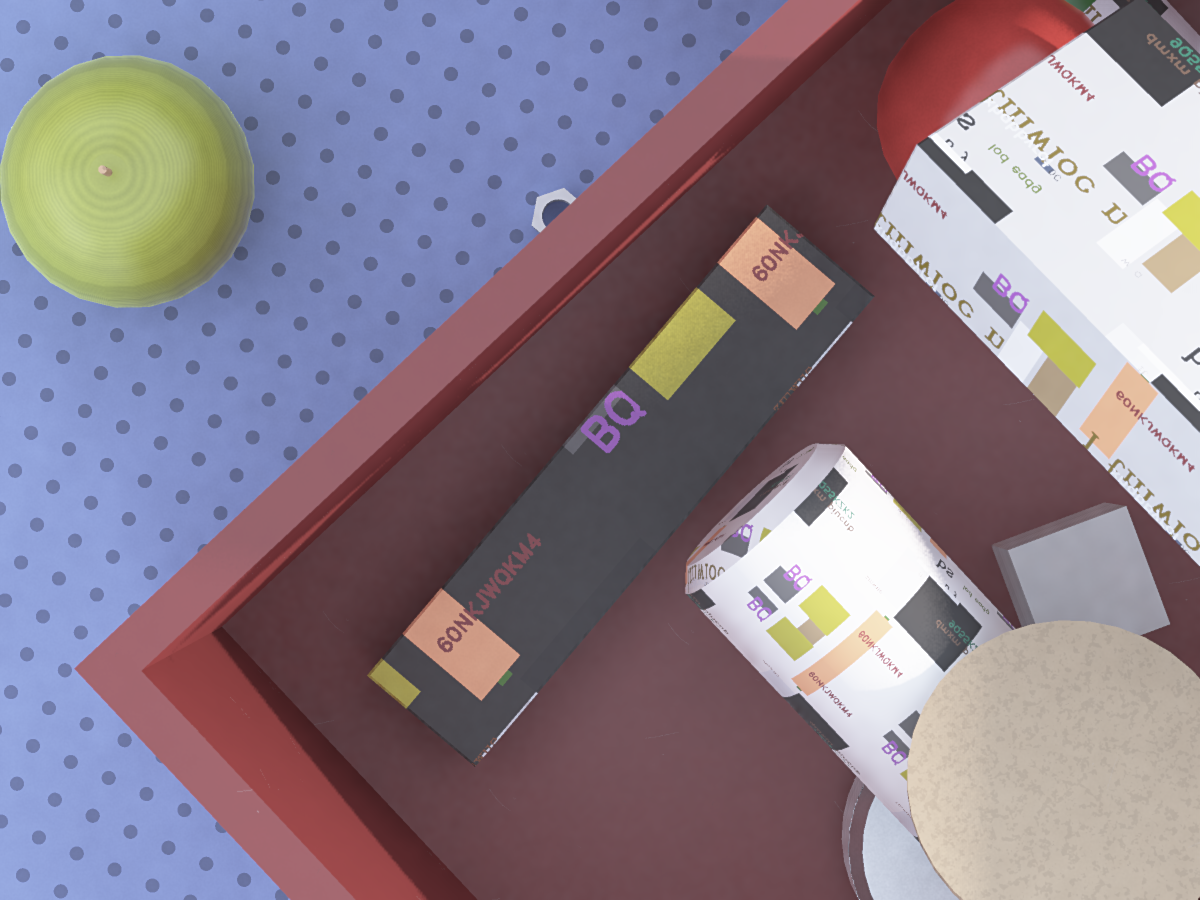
1. i need the depth for the block at <1082, 572>
A. 910 mm B. 637 mm
A
2. i need the depth for pixel <61, 271>
A. 2258 mm B. 564 mm C. 896 mm D. 1422 mm
C
3. i need the depth for the box at <620, 485>
A. 428 mm B. 910 mm C. 201 mm
B
4. i need the depth for pixel <755, 141>
A. 948 mm B. 613 mm
A
5. i need the depth for pixel <1071, 53>
A. 787 mm B. 408 mm C. 1521 mm
A
6. i need the depth for pixel <726, 248>
A. 200 mm B. 949 mm C. 564 mm D. 336 mm
B
7. Tell me how far into the scene pixel <1131, 819> sits, measured from the camera.
A. 580 mm B. 825 mm
B
8. I'm wondering how far the box at <620, 485> is from the block at <1082, 572>.
A. 318 mm B. 687 mm C. 68 mm D. 147 mm
D
